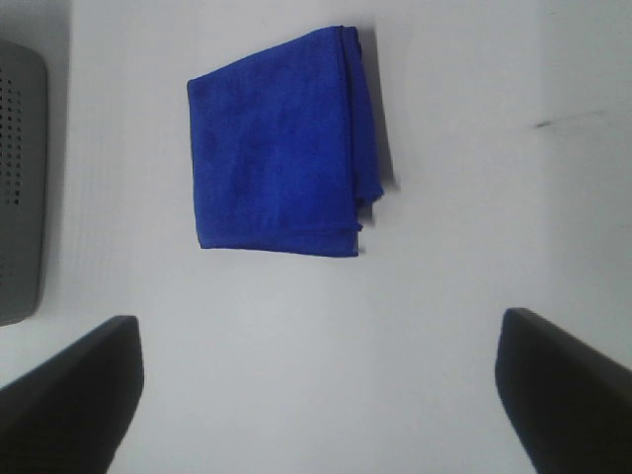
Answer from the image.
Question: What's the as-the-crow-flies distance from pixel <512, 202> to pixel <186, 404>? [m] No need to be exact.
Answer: I get 0.34 meters.

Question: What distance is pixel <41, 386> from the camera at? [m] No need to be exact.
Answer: Its depth is about 0.08 meters.

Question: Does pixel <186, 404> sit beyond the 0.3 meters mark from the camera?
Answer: Yes

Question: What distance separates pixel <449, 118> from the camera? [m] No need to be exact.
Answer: It's about 0.36 meters away.

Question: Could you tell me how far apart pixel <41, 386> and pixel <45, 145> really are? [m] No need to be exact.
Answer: It's about 0.58 meters.

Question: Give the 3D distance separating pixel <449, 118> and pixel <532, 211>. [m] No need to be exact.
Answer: Just about 0.09 meters.

